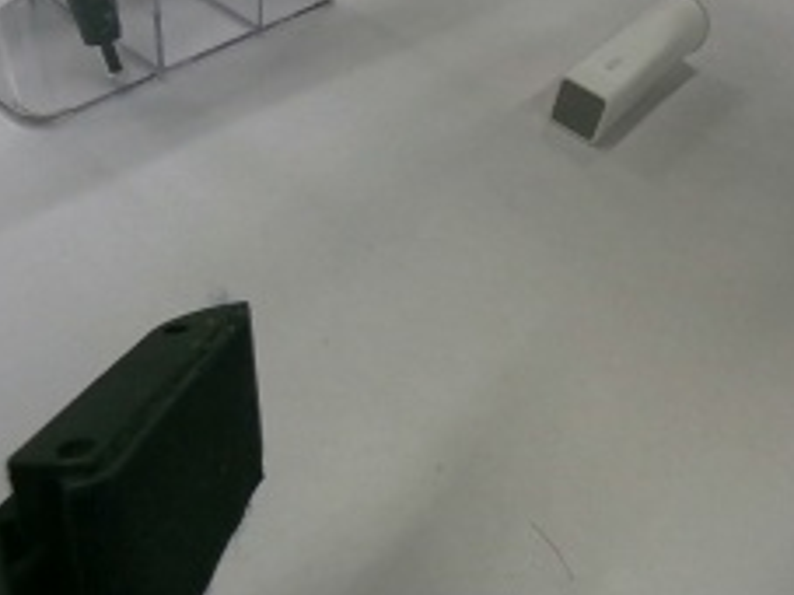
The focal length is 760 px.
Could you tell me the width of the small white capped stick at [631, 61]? 0.024 m
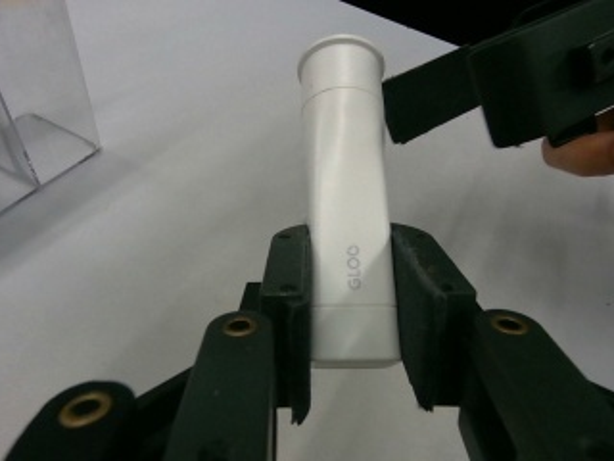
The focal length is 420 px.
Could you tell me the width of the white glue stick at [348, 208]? 0.017 m
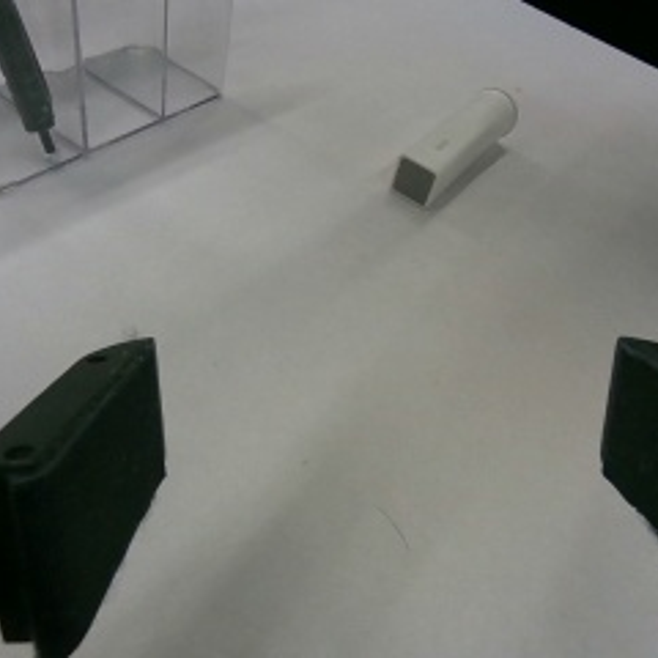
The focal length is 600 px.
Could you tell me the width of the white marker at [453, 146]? 0.024 m
